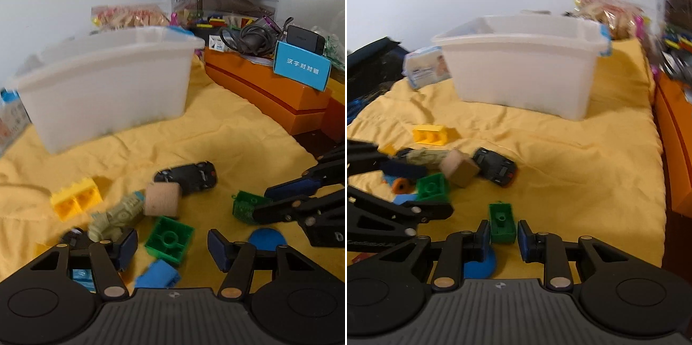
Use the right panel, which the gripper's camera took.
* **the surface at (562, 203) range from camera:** 0.20 m
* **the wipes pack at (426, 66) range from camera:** 0.38 m
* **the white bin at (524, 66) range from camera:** 0.25 m
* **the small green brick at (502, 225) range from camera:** 0.16 m
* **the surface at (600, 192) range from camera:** 0.21 m
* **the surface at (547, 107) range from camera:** 0.31 m
